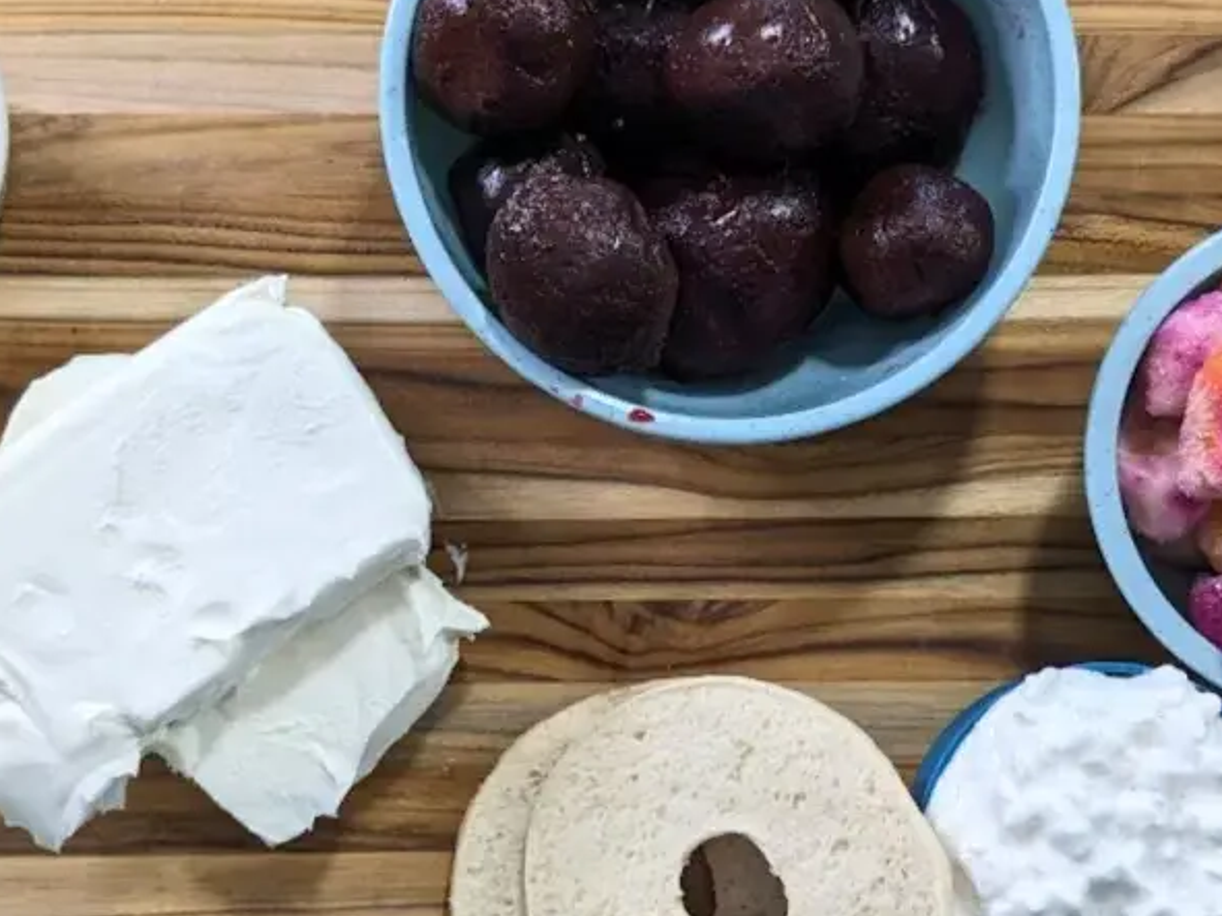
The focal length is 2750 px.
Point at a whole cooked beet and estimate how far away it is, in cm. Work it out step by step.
Location: (745, 271)
Opposite edges: (699, 377), (786, 176)
Apparent size = sqrt((786 - 699)^2 + (377 - 176)^2) = 219 px
Real size: about 4.7 cm
Distance from the camera = focal length * real size / apparent size = 2750 * 4.7 / 219 = 59.0 cm
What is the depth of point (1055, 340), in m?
0.658
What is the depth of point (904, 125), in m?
0.597
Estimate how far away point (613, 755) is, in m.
0.634
